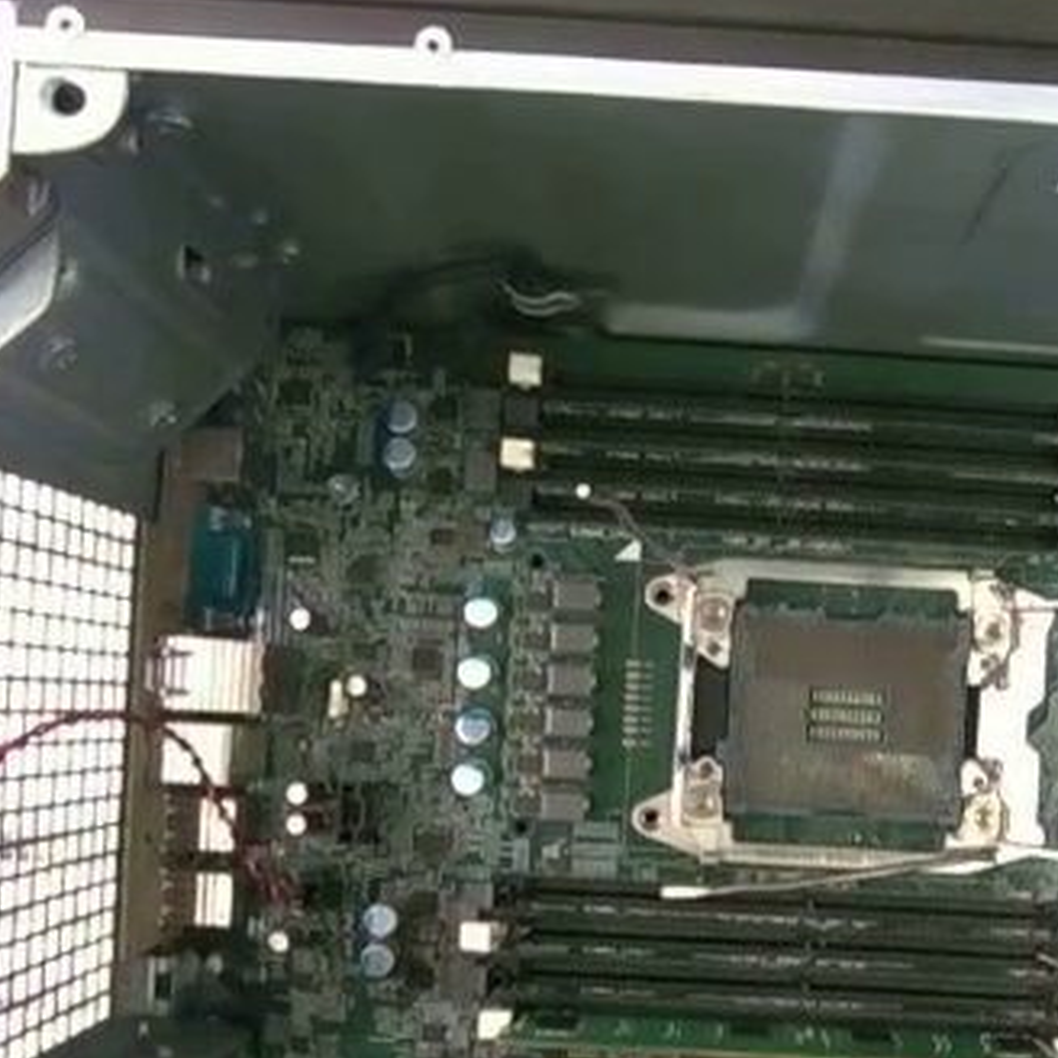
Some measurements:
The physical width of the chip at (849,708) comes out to 2.3 inches.
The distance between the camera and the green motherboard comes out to 12.6 inches.
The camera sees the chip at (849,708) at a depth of 12.6 inches.
